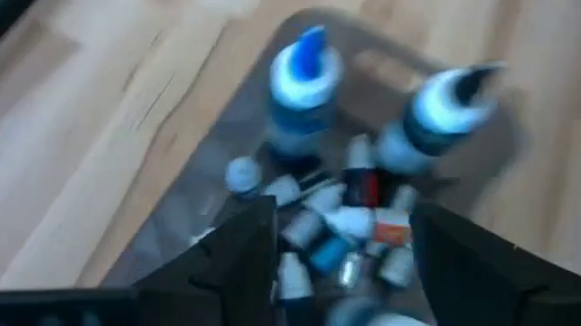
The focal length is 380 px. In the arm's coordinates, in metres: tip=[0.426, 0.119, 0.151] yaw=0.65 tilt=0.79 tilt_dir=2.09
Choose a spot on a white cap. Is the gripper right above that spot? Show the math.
White cap: at (243, 177)
Going straight down, the gripper lands at: (304, 269)
Gap right in the image ≈ -0.038 m
Gap up in the image ≈ 0.051 m
Image right, in the arm's axes = (cos(yaw), sin(yaw)) = (cos(0.65), sin(0.65)) = (0.796, 0.605)
Image up, in the arm's axes = (-sin(yaw), cos(yaw)) = (-0.605, 0.796)
Move = gap right × image right + gap up × image up = -0.038 × (0.796, 0.605) + 0.051 × (-0.605, 0.796) = (-0.061, 0.018) m
Goal = tip + move = (0.426, 0.119) + (-0.061, 0.018) = (0.365, 0.137) m
Distance to move = √((-0.061)² + 0.018²) = 0.064 m
Lined up (within 0.02 m)? 0.064 ≥ 0.02, so no
